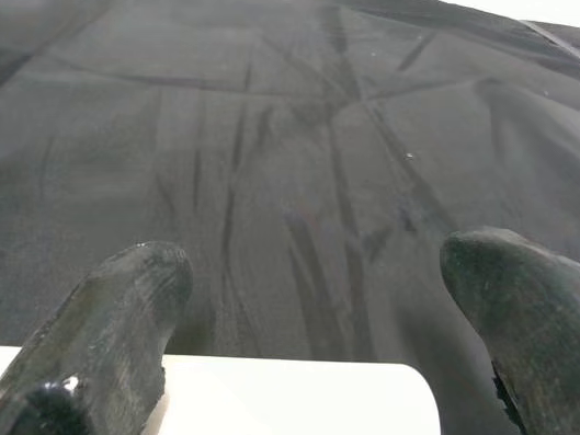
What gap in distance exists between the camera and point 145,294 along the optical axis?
7.6 centimetres

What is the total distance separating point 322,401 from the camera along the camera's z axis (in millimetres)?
97

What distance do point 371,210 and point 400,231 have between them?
16 mm

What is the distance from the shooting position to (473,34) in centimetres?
42.0

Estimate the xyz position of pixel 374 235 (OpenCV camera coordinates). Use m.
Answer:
(0.036, 0.007, 0.188)

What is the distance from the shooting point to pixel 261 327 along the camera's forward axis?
0.15 meters

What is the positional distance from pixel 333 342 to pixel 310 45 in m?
0.25

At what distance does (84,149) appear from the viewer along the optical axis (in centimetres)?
20.0

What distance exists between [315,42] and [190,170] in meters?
0.19

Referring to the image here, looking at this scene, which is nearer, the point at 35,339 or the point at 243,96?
the point at 35,339

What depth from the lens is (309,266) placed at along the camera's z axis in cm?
17.1

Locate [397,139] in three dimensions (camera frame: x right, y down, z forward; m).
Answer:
(0.059, -0.043, 0.246)

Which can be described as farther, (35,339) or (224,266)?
(224,266)

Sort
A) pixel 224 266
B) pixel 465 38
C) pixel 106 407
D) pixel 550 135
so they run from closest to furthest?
pixel 106 407 < pixel 224 266 < pixel 550 135 < pixel 465 38

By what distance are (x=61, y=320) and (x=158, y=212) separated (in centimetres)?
11.8

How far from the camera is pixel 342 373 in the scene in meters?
0.10

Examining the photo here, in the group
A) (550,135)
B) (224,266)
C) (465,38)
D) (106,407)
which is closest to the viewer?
(106,407)

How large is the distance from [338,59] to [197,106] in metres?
0.12

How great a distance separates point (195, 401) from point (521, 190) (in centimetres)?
20.1

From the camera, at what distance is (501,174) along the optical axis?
235 millimetres

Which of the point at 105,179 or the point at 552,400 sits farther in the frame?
the point at 105,179

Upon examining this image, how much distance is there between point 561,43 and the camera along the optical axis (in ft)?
1.50

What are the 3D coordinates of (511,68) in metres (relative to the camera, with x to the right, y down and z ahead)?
(0.168, -0.114, 0.336)
